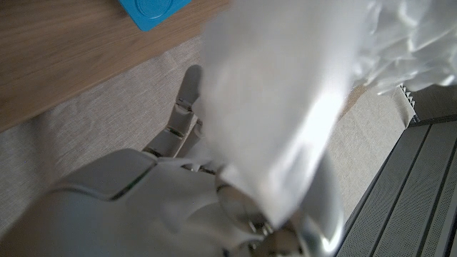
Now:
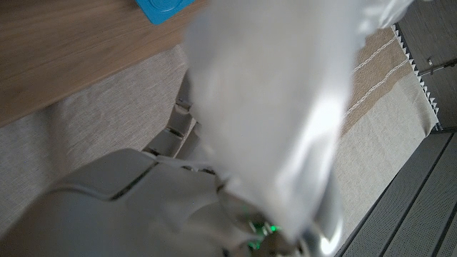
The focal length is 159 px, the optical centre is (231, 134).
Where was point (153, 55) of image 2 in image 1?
[142, 62]
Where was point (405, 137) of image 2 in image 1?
[387, 130]
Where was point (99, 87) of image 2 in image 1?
[88, 95]
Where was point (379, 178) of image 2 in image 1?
[366, 169]
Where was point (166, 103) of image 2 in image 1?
[157, 108]
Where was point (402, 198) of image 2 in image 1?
[390, 189]
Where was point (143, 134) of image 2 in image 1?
[135, 140]
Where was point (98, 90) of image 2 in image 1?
[88, 98]
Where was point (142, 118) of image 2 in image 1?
[133, 124]
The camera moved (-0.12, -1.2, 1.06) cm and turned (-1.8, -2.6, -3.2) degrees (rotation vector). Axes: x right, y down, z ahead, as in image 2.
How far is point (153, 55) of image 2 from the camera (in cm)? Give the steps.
Match in image 1: (142, 62)
Lens distortion: small, but non-square pixels can throw off triangulation
Estimated depth ~ 43.6 cm
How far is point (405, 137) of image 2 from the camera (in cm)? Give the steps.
Match in image 1: (387, 130)
Lens distortion: small
Corrected for the turn = (387, 130) rotated by (1.8, 2.6, 3.2) degrees = (402, 134)
Disparity in x = 402 - 405 = -3 px, too small to triangulate
Estimated depth ~ 70.5 cm
